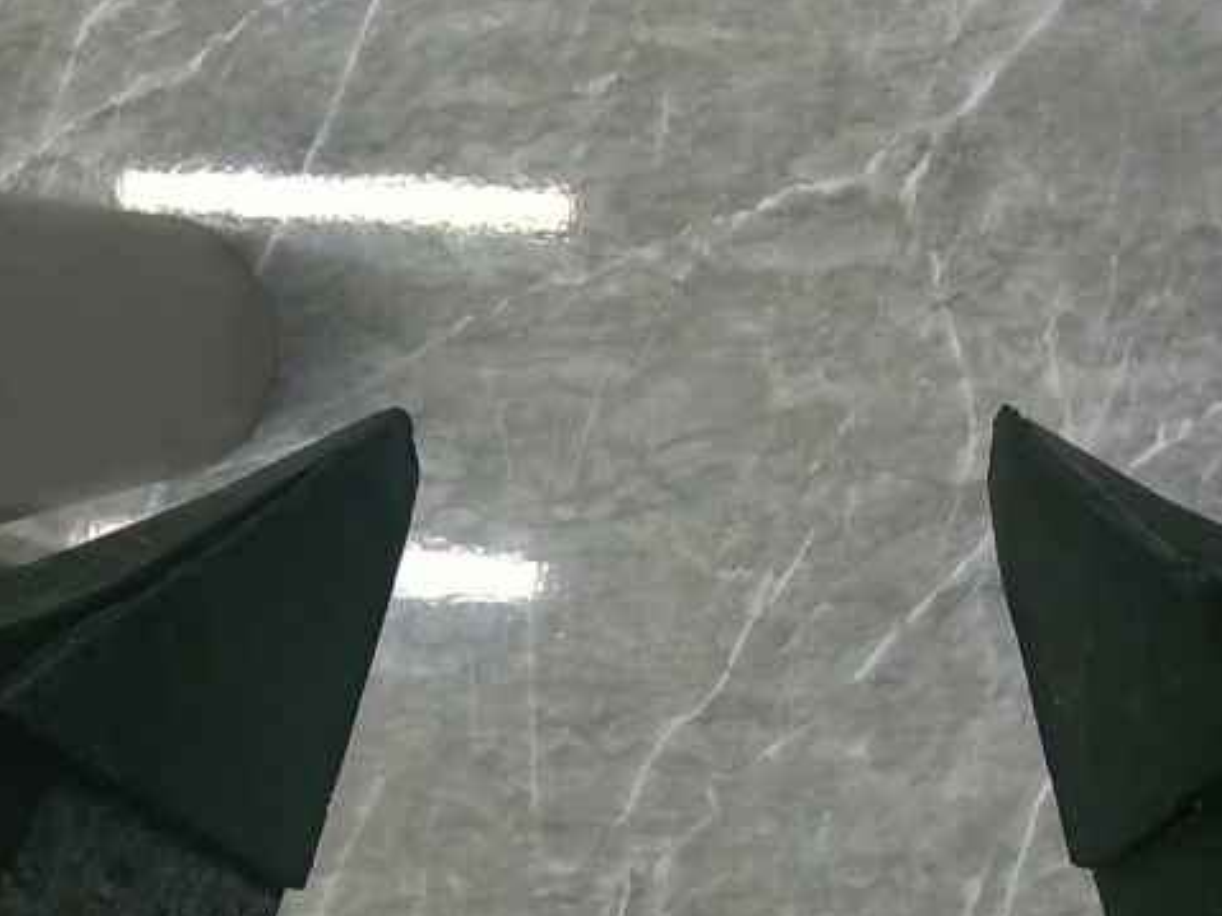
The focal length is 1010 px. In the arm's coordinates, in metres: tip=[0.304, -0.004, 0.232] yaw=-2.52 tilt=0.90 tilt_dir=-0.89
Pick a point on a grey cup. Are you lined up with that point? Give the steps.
Grey cup: at (75, 345)
Spot straight below the gripper: (773, 374)
Gap right in the picture ≈ -0.191 m
Gap up in the picture ≈ 0.013 m
Picture right, in the arm's axes = (cos(yaw), sin(yaw)) = (cos(-2.52), sin(-2.52)) = (-0.813, -0.582)
Picture up, in the arm's axes = (-sin(yaw), cos(yaw)) = (0.582, -0.813)
Move = gap right × picture right + gap up × picture up = -0.191 × (-0.813, -0.582) + 0.013 × (0.582, -0.813) = (0.163, 0.101) m
Goal = tip + move = (0.304, -0.004) + (0.163, 0.101) = (0.467, 0.097) m
Distance to move = √(0.163² + 0.101²) = 0.192 m
Lined up (within 0.02 m)? 0.192 ≥ 0.02, so no
